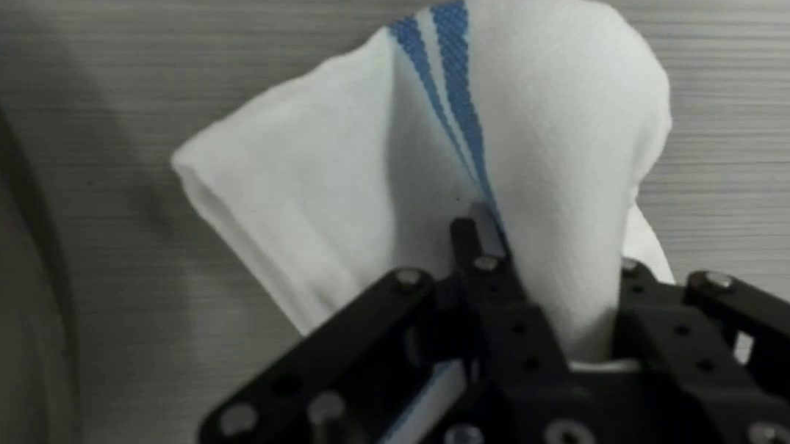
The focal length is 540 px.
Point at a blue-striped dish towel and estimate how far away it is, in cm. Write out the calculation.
Location: (494, 105)
Edge pixels: (179, 175), (644, 175)
Apparent size = 644 - 179 = 465 px
Actual size ≈ 12.4 cm
Distance from the camera = focal length × actual size / apparent size = 540 × 12.4 / 465 = 14.4 cm
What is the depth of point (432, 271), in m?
0.163
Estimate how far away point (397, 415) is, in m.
0.114
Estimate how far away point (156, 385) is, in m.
0.186
